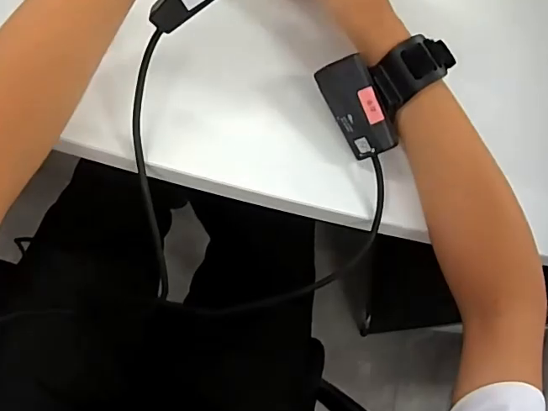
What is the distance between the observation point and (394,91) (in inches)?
13.78

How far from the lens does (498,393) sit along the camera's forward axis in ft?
0.94

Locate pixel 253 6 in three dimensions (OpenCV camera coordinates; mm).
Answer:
(-12, -151, 374)

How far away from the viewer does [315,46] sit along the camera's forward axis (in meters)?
0.38

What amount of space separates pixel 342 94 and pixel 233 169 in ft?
0.29

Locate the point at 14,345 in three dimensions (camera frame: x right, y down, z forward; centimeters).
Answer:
(-22.3, 13.7, 41.3)

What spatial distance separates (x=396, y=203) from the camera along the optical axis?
0.37 m

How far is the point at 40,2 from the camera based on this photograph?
9.16 inches

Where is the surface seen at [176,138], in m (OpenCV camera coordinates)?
(-0.064, -0.044, 0.334)

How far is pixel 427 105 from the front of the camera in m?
0.35

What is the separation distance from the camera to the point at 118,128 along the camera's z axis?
1.028 feet

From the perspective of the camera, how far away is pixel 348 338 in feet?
3.47

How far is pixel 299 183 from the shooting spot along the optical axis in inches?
13.81
